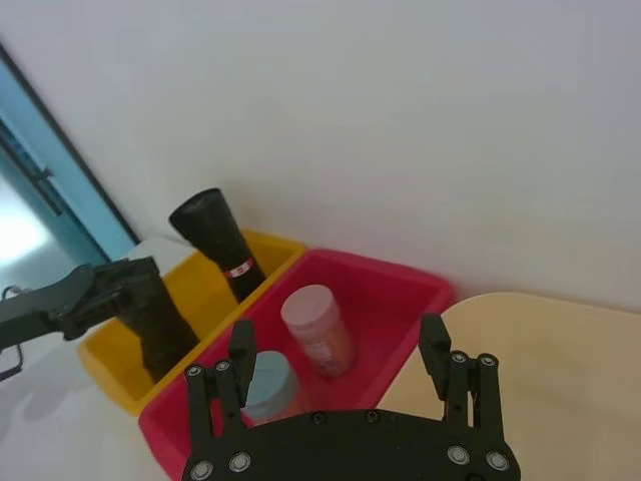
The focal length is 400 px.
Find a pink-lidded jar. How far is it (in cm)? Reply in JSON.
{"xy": [310, 311], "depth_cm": 35.0}
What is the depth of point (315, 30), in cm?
28.2
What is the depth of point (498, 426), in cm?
12.1
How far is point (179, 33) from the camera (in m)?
0.383
